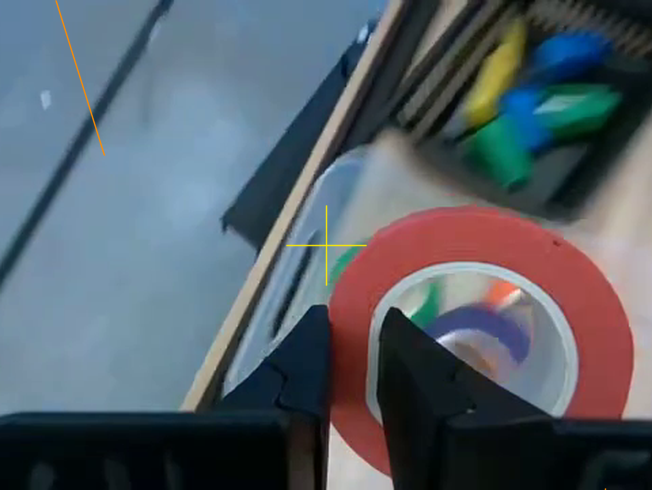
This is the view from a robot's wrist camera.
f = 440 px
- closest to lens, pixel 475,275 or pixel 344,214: Pixel 475,275.
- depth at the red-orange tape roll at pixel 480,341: 11.0 centimeters.
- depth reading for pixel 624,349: 9.6 centimeters.
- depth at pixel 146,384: 116.0 centimeters.
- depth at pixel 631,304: 24.0 centimeters.
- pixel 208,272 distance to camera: 123.0 centimeters.
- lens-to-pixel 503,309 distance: 10.8 centimeters.
